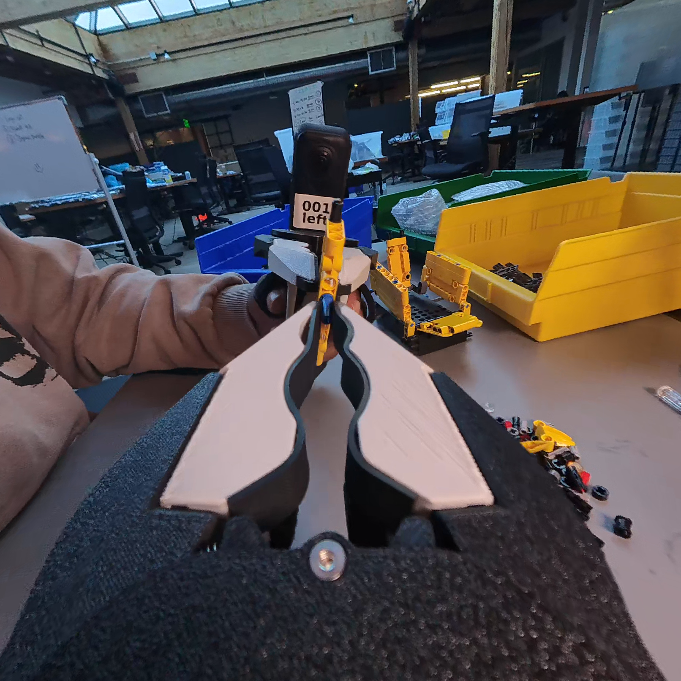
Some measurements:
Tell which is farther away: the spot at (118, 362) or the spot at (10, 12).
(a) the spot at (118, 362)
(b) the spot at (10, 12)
(b) the spot at (10, 12)
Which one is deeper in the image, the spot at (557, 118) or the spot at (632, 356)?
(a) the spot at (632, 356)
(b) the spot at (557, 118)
(b) the spot at (557, 118)
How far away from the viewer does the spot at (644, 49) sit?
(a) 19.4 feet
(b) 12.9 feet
(b) 12.9 feet
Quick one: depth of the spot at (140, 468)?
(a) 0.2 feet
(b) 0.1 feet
(a) 0.2 feet
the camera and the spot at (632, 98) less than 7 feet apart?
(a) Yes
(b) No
(b) No
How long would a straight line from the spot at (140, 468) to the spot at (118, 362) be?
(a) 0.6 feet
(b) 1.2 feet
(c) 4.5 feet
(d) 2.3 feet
(b) 1.2 feet
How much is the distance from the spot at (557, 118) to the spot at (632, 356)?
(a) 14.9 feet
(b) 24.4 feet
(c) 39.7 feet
(a) 14.9 feet
